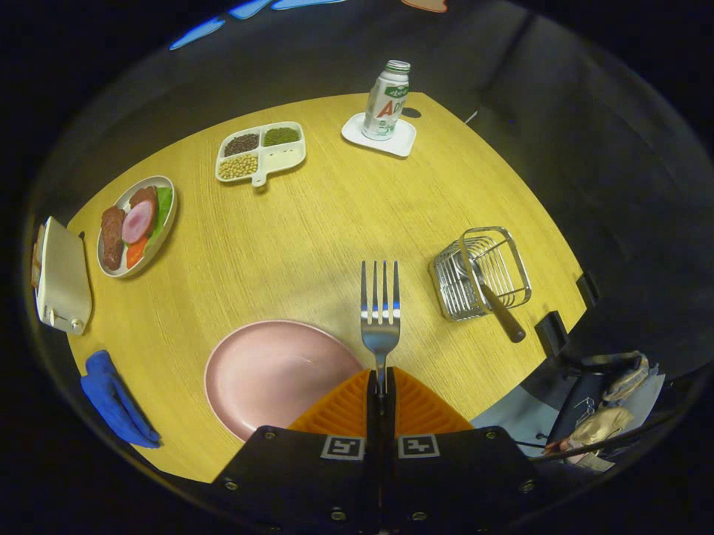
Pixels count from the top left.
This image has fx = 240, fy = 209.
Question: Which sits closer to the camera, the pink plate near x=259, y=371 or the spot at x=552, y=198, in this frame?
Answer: the pink plate near x=259, y=371

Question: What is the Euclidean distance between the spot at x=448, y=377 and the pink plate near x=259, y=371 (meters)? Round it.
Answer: 0.23 meters

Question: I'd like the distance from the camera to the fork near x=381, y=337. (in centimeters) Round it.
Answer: 14 centimeters

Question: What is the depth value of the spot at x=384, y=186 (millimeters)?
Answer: 373 millimeters

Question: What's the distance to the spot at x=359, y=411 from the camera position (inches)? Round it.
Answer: 4 inches

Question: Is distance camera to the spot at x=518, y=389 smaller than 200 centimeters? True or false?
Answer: true

